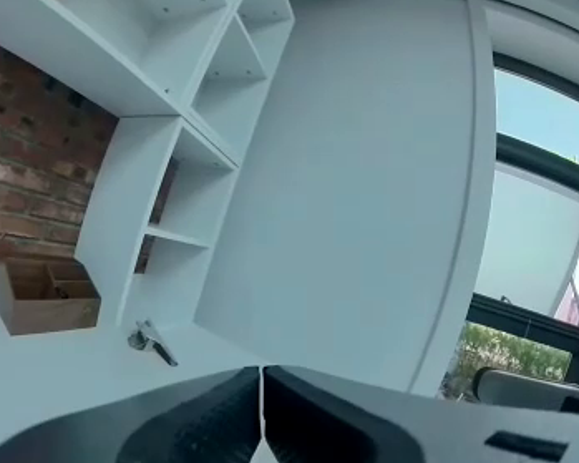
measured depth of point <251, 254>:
105.3 centimeters.
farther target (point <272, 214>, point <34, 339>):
Point <272, 214>.
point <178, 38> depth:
51.5 centimeters.
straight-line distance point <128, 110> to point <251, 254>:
71.6 centimeters.
